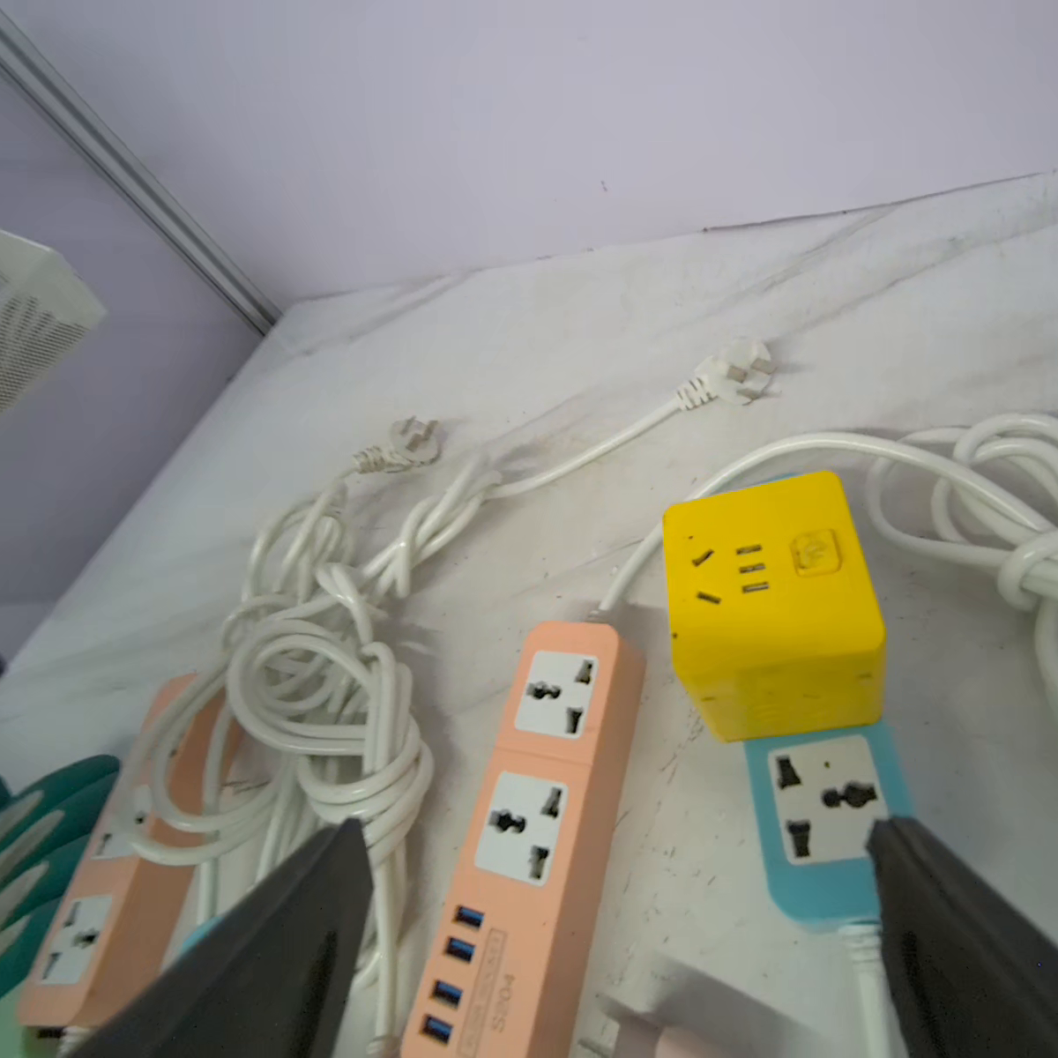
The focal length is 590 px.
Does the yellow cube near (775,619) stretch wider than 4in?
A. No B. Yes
A
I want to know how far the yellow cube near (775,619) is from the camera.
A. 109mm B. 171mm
B
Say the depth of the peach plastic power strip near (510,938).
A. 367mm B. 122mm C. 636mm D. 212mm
D
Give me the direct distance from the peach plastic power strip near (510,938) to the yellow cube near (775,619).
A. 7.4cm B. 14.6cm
B
